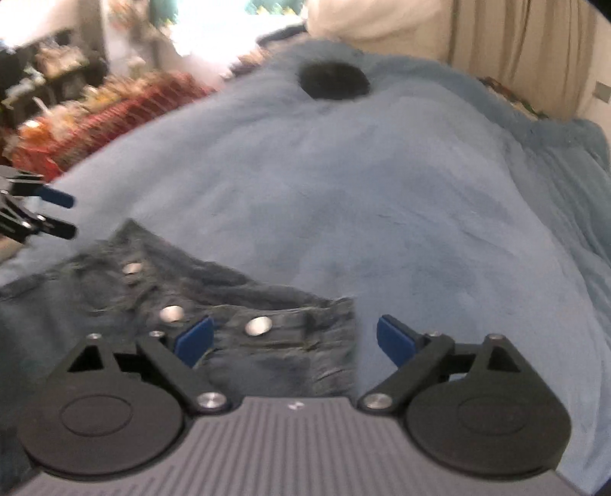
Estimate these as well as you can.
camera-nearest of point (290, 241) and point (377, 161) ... Point (290, 241)
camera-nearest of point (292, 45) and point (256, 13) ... Point (292, 45)
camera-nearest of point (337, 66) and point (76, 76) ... Point (337, 66)
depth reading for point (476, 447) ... 3.8 centimetres
